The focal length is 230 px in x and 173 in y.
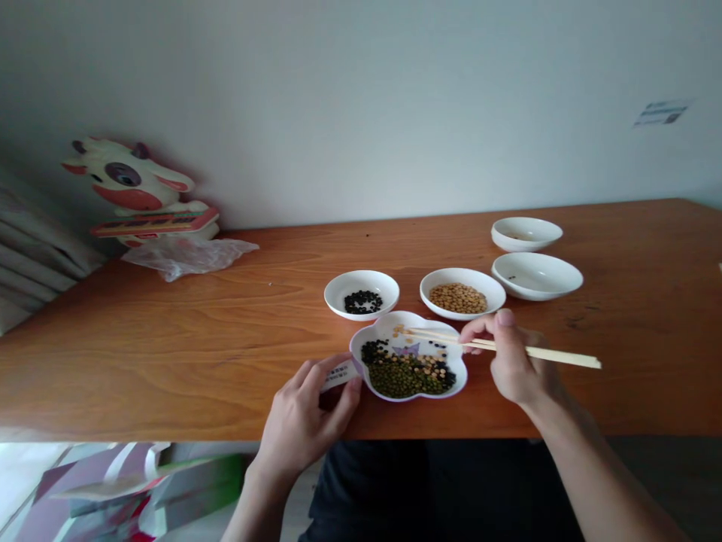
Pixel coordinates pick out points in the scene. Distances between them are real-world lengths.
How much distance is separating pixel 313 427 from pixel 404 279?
1.062 ft

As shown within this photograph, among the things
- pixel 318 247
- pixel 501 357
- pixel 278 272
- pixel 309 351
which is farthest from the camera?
pixel 318 247

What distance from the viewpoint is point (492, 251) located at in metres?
0.512

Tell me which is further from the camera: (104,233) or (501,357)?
(104,233)

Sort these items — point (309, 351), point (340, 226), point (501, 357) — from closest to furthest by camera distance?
point (501, 357) < point (309, 351) < point (340, 226)

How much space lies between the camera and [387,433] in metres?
0.253

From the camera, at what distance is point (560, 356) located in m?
0.192

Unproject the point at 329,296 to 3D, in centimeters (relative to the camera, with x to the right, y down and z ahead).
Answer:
(-5.0, 5.3, 36.6)

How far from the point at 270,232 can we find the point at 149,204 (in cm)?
28.2

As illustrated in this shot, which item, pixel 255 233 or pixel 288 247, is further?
pixel 255 233

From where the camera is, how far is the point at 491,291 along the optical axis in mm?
362

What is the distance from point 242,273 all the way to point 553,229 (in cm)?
65.0

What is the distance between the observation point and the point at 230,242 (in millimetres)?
557

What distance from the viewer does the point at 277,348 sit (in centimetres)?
34.8

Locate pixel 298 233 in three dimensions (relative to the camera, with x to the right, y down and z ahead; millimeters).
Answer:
(-167, -132, 623)

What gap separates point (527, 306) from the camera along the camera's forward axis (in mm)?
378

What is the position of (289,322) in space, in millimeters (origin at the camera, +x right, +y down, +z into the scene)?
(-119, 113, 383)

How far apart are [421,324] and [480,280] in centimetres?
13.8

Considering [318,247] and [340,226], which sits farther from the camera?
[340,226]

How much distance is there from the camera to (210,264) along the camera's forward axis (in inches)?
20.71

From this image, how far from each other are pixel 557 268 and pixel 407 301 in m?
0.249

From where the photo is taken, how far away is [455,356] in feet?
1.005

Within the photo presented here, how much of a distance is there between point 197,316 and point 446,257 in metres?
0.508
